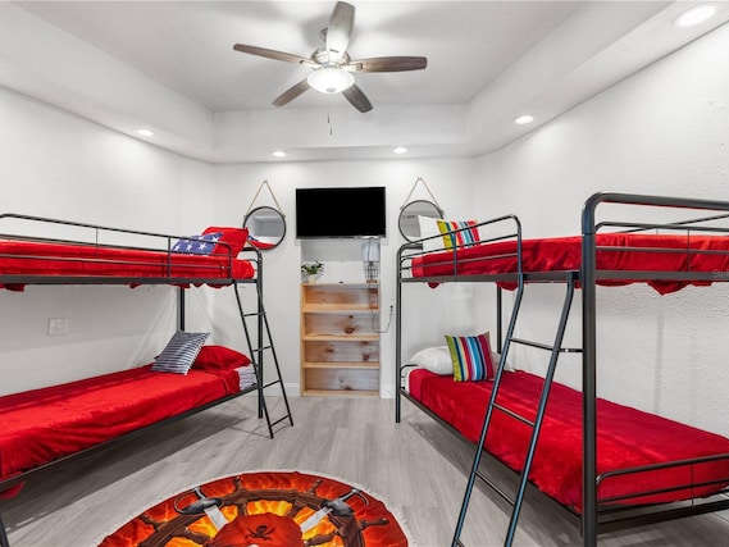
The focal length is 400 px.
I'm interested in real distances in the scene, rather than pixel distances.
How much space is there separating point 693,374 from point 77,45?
4224 mm

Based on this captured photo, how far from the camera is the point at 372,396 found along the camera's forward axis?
4.05m

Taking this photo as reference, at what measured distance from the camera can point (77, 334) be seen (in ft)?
9.52

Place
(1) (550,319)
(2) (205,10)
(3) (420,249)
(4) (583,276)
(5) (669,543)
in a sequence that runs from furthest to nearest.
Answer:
(3) (420,249) → (1) (550,319) → (2) (205,10) → (5) (669,543) → (4) (583,276)

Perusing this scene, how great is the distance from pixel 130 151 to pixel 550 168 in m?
3.53

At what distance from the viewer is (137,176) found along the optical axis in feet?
11.3

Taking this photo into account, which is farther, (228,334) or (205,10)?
(228,334)

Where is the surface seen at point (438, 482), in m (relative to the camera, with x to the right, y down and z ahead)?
(0.43, 1.22, 2.33)

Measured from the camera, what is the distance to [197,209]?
4.08 m

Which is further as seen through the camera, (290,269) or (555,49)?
(290,269)

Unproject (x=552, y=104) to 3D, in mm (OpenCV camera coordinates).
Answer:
(1366, -1231, 2945)

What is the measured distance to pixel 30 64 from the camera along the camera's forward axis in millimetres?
2296

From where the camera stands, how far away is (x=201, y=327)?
4.05 m

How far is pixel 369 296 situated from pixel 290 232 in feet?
3.55

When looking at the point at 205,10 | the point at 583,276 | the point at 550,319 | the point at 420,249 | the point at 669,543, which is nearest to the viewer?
the point at 583,276

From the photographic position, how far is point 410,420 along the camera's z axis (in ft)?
11.1

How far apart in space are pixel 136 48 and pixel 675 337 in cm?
389

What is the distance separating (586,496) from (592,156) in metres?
2.29

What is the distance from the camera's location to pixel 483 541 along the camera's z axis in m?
1.80

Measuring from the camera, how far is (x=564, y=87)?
106 inches

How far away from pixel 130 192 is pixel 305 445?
102 inches

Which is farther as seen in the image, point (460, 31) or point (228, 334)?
point (228, 334)

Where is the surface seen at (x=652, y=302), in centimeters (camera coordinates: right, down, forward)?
(168, 17, 239)
